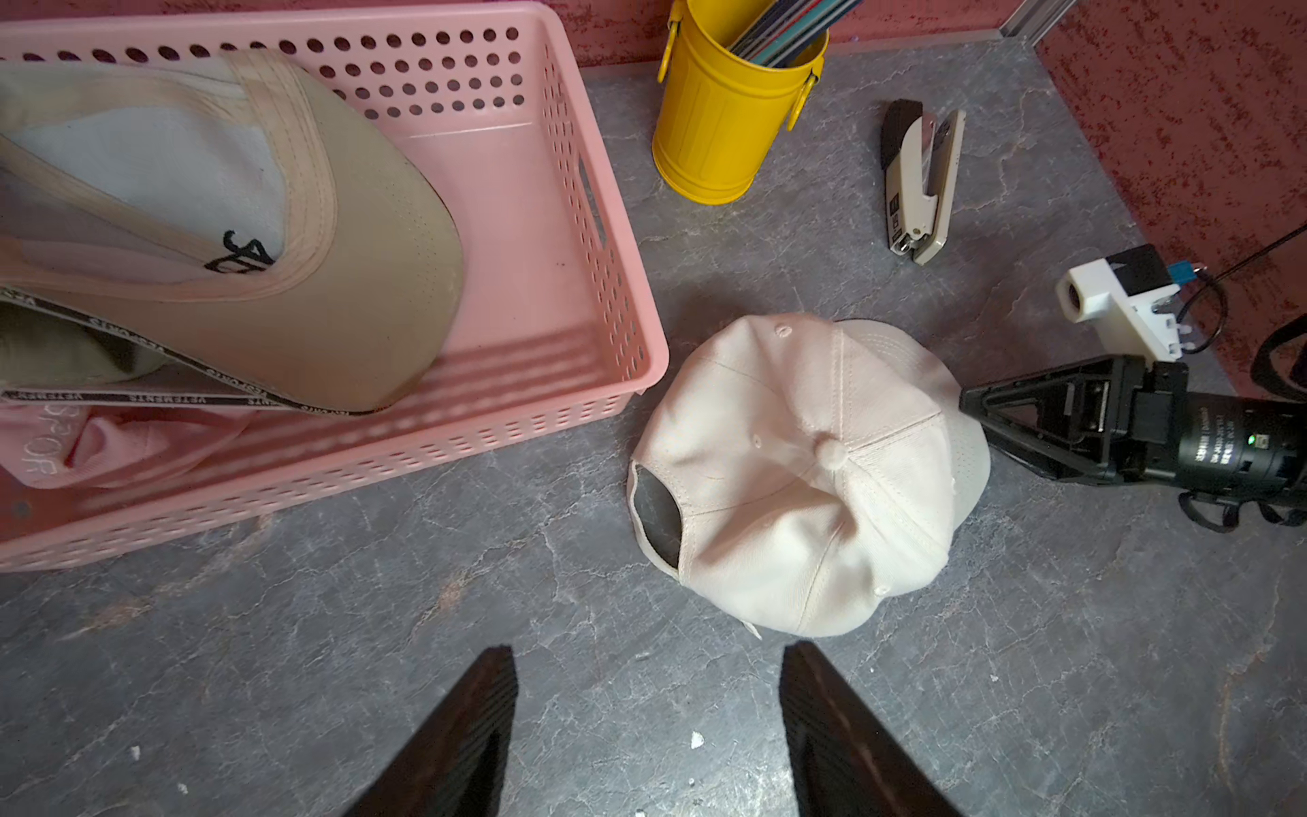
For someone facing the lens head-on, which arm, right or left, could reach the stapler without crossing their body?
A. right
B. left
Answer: B
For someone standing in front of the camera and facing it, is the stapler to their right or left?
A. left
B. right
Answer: A
